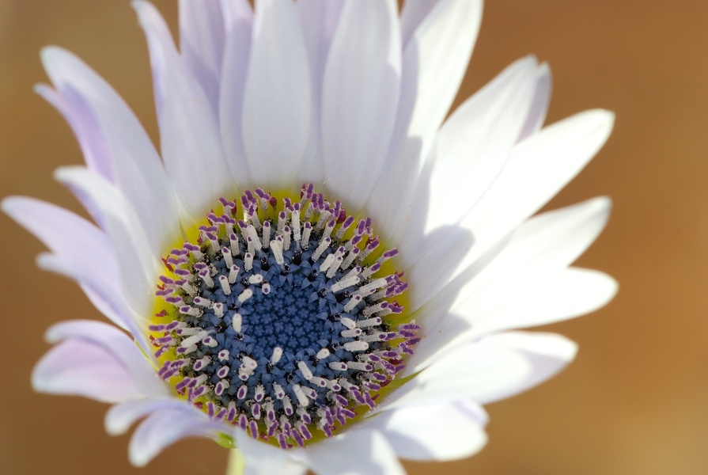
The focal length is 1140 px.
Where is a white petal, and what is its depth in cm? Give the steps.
Position in the image: (112, 140)
Endpoints: (51, 48), (174, 230)
Span in the image = √((174 − 51)² + (230 − 48)²) = 220 px
True span ≈ 1.3 cm
Distance = focal length × true span / span in the image = 1140 × 1.3 / 220 = 6.7 cm
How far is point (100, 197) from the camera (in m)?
0.062
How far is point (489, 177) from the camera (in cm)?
7.2
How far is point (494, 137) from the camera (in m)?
0.071
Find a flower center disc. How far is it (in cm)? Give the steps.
Position in the image: (282, 317)
Endpoints: (157, 313), (418, 327)
Span in the image = √((418 − 157)² + (327 − 313)²) = 261 px
True span ≈ 1.7 cm
Distance = focal length × true span / span in the image = 1140 × 1.7 / 261 = 7.4 cm
